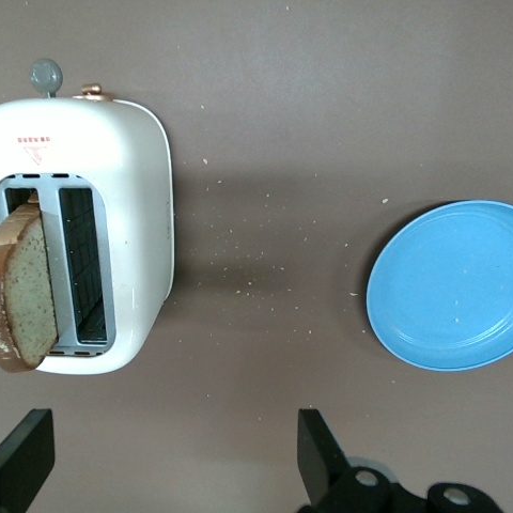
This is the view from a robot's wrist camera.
the white toaster near [125, 192] side relative to gripper (left/right):
left
the white toaster near [125, 192] vertical displacement from fingertip boresight, wrist camera (inches; count down as positive):
-3.9
viewer distance to the white toaster near [125, 192] (inches):
11.8
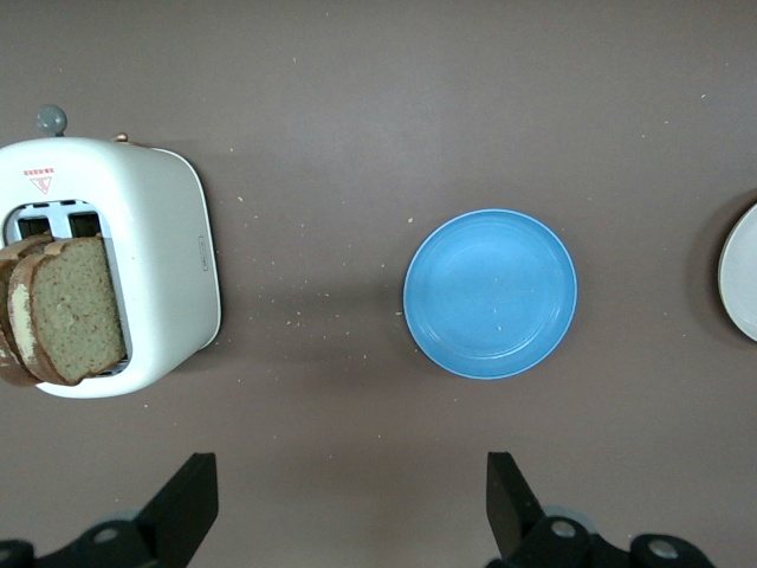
the blue plate near [491, 294] side relative to gripper (left/right):
right
the blue plate near [491, 294] vertical displacement from fingertip boresight, wrist camera (inches; positive means down):
-0.9
viewer distance to the blue plate near [491, 294] (inches):
21.3
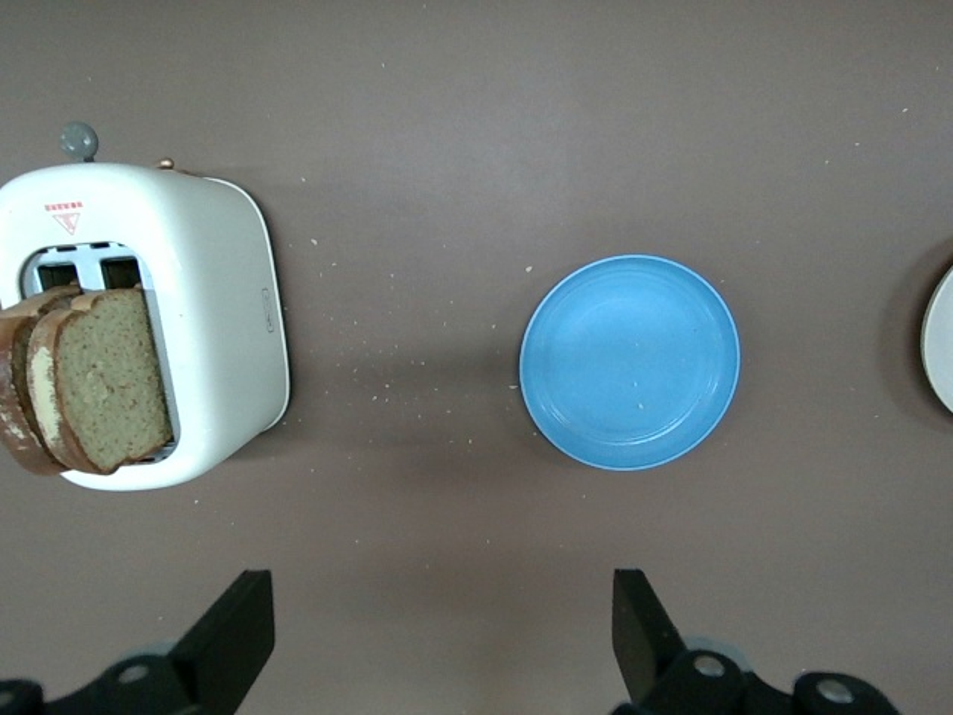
the white toaster near [216, 319] side relative to gripper (left/right):
left
the blue plate near [629, 362] vertical displacement from fingertip boresight, wrist camera (inches; positive means down):
-1.2
viewer distance to the white toaster near [216, 319] (inches):
15.9
